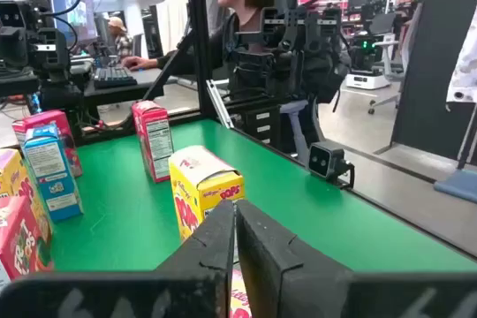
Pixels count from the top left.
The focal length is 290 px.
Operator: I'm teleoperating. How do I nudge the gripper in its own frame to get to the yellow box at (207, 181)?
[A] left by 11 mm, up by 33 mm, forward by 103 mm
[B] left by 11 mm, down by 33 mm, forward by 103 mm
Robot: B
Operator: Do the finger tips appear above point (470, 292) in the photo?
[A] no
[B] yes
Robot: B
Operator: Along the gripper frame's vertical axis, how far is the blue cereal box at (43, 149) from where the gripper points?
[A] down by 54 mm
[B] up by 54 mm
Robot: A
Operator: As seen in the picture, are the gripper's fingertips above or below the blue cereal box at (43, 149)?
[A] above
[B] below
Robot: B
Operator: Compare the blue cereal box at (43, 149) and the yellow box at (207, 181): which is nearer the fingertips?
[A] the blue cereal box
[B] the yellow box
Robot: B
